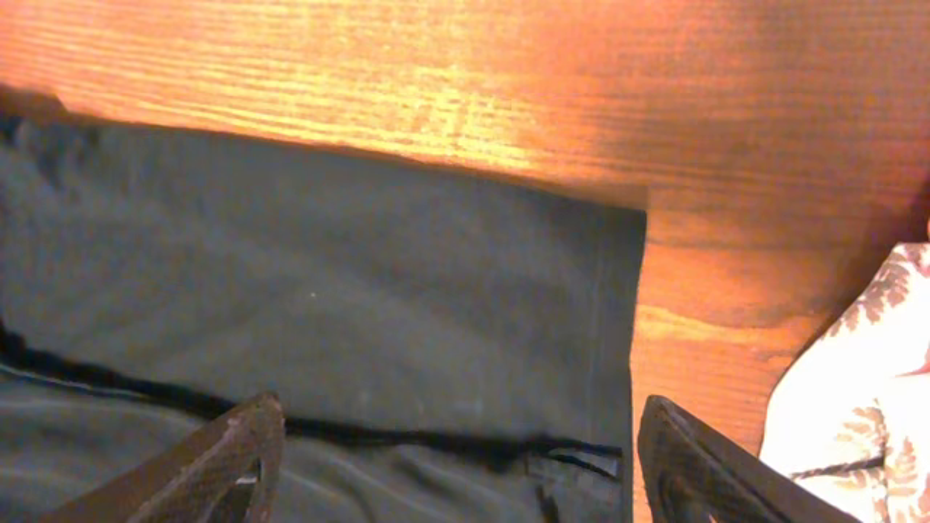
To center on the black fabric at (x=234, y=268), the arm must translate left.
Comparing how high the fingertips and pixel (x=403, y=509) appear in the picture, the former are higher.
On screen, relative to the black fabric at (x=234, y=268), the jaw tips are lower.
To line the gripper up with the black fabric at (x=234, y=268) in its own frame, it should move 5.2 inches to the left and 1.9 inches down.
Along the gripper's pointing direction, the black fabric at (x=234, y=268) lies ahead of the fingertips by 6.9 inches.
